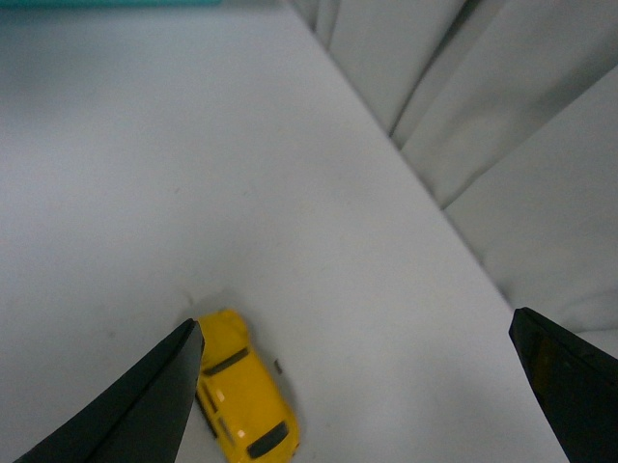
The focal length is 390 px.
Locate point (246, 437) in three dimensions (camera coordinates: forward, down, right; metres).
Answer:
(0.204, 0.108, -0.033)

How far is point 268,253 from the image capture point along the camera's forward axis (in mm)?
322

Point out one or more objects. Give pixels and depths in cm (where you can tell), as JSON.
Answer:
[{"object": "turquoise bin", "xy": [106, 3]}, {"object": "toy", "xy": [241, 394], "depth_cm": 21.3}]

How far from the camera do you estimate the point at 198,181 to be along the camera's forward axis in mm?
338

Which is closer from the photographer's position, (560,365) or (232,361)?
(560,365)

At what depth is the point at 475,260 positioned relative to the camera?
383mm

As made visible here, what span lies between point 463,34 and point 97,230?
1.046 ft

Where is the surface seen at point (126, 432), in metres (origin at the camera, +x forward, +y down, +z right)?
(0.068, 0.035, -0.033)

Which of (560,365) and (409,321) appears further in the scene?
(409,321)

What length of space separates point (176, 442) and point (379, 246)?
29.2 cm

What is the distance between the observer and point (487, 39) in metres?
0.26

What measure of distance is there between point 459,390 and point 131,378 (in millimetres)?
296

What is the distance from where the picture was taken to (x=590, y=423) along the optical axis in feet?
0.25

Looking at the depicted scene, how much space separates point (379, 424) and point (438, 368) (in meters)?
0.07

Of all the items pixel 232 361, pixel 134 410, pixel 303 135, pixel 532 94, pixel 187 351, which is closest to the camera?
pixel 134 410

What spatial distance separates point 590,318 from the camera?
0.30 m

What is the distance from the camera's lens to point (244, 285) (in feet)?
0.99

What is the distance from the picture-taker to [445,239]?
0.39 m
